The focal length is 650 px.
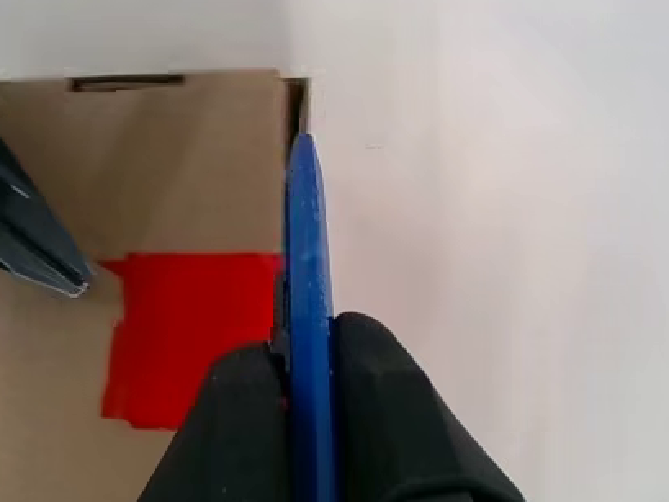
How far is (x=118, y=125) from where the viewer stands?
17.4cm

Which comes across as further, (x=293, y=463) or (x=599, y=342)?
(x=599, y=342)

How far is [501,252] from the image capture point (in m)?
0.242

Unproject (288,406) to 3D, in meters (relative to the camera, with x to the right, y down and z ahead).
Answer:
(-0.005, 0.018, 0.073)

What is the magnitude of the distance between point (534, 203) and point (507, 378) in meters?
0.065

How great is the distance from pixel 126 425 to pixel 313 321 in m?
0.092

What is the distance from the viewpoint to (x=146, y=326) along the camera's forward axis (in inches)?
6.25

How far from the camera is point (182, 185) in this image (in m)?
0.170

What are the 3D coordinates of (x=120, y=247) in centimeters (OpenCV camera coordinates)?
(-5.7, -0.1, 16.5)

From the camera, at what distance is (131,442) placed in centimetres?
15.1

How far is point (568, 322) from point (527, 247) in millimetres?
30

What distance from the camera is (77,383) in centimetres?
15.5

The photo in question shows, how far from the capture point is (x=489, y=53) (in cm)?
26.0

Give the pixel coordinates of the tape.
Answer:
(179,347)

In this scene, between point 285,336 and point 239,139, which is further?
point 239,139

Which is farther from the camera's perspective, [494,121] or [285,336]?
[494,121]

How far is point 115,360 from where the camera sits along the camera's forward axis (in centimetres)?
15.6

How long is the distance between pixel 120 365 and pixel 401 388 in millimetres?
105
